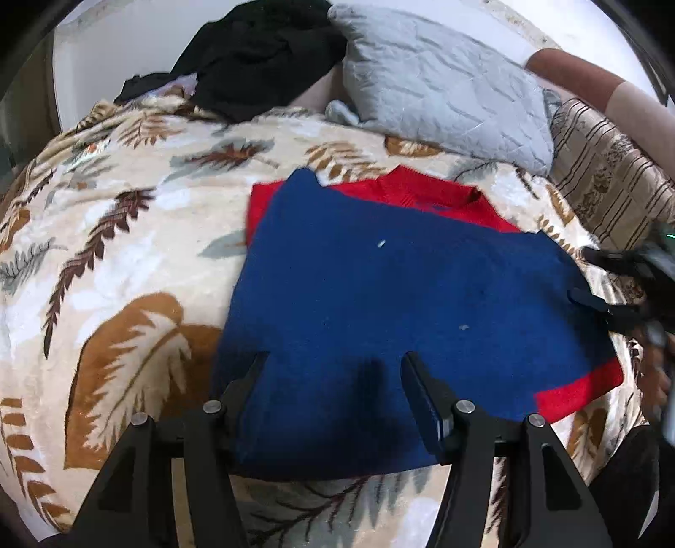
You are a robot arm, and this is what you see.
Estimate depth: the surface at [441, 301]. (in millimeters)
About 166 mm.
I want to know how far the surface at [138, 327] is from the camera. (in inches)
The surface at [138, 327] sits about 5.3 in away.
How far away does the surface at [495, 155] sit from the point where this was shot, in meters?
It's roughly 0.413 m from the lens.
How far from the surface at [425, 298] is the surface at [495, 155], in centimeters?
Close to 46.6 cm.
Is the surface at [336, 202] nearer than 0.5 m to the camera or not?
yes
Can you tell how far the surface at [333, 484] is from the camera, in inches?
Looks like 4.2 in.
